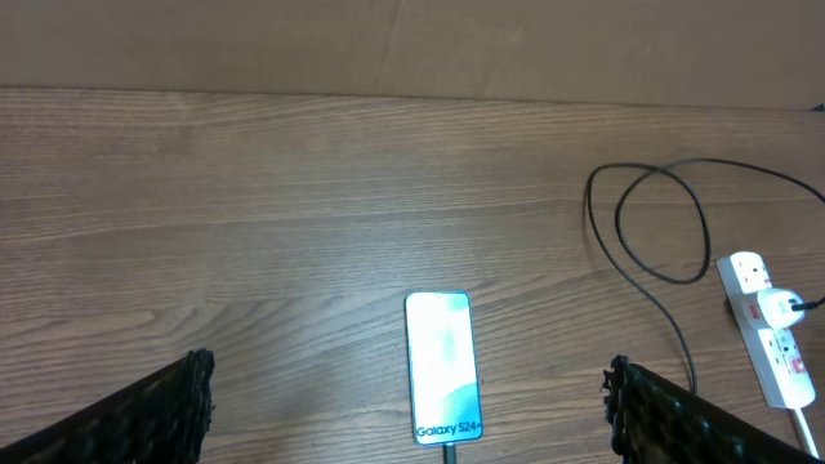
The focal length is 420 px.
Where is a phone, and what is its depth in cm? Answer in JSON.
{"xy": [445, 391], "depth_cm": 45.0}
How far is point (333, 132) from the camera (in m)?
0.521
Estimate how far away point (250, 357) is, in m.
0.422
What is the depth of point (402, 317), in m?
0.471
